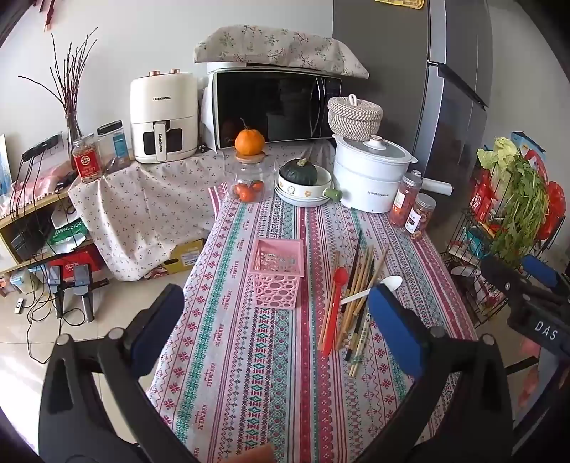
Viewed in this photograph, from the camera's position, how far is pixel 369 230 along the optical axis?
53.1 centimetres

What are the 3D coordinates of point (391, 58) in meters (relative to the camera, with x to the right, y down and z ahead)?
(0.435, -0.619, 0.555)

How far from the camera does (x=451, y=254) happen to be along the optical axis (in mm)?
525

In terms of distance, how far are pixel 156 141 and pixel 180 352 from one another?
52.8cm

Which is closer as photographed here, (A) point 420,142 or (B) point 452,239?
(B) point 452,239

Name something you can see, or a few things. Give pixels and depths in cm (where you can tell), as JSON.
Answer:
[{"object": "red spoon", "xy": [335, 306], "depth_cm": 34.3}, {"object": "pink perforated basket", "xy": [277, 275], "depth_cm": 29.7}, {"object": "green squash", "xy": [303, 182], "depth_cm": 55.9}, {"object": "white electric pot", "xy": [371, 175], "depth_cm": 50.5}, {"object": "white plastic spoon", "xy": [392, 282]}, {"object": "patterned tablecloth", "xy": [249, 374], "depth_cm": 25.7}]

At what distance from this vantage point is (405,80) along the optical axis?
0.553 meters

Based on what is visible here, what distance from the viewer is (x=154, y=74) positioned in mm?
494

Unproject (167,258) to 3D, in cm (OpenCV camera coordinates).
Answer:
(-35.6, 11.3, 65.7)

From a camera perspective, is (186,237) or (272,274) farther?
(186,237)

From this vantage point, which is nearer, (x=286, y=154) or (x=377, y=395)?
(x=377, y=395)

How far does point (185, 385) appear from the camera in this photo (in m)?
0.228

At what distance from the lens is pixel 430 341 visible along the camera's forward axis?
58 mm

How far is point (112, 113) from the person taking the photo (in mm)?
607

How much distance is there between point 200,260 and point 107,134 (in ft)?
1.680

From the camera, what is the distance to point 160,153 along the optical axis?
0.543 m

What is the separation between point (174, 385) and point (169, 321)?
251 millimetres

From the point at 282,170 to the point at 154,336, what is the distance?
1.817 feet
